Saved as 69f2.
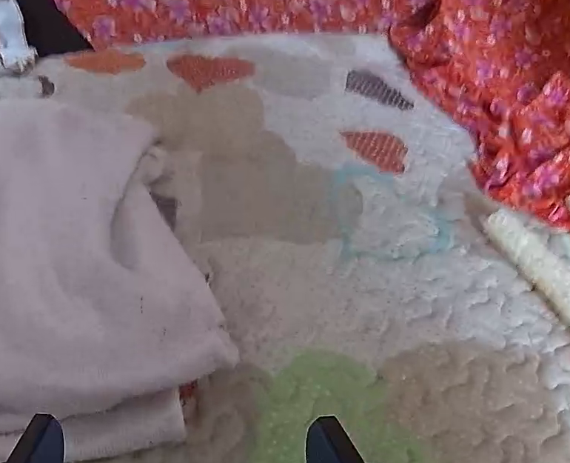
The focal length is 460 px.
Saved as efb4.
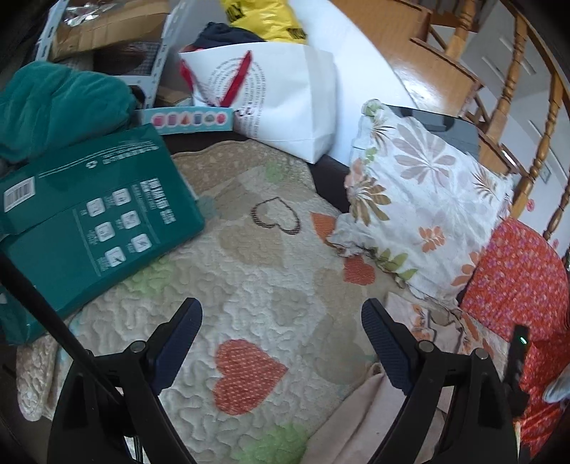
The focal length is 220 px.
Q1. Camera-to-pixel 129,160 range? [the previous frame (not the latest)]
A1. Around 0.246 metres

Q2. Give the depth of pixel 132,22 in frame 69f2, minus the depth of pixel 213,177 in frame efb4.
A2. 0.104 metres

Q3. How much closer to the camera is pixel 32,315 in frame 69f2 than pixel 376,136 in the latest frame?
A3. 0.315 metres

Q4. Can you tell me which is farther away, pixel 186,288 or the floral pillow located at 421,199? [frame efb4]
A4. The floral pillow located at 421,199

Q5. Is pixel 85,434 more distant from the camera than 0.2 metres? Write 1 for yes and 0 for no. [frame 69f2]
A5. 0

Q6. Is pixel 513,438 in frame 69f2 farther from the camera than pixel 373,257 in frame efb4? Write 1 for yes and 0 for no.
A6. 0

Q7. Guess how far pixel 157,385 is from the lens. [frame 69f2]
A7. Around 0.150 metres

